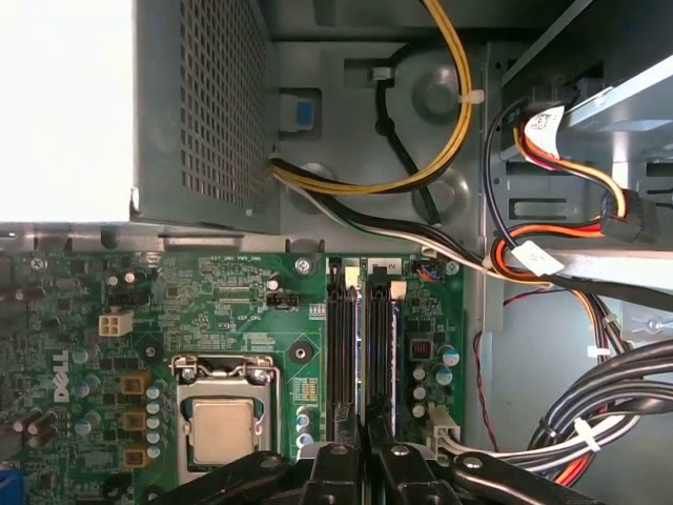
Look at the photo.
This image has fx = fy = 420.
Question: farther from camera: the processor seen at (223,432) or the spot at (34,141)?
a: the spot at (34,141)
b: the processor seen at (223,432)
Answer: b

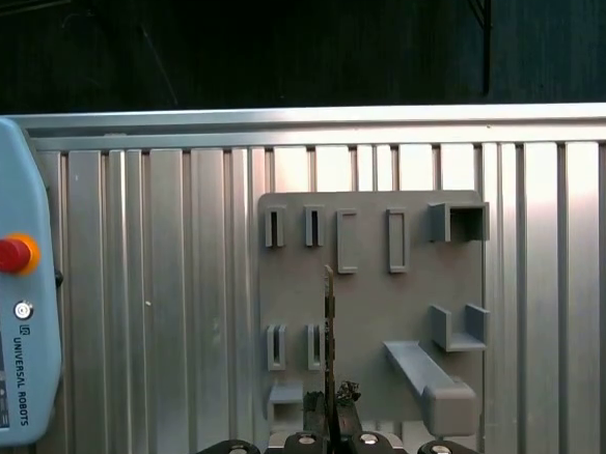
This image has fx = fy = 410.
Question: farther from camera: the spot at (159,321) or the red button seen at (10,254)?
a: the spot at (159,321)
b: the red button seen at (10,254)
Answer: a

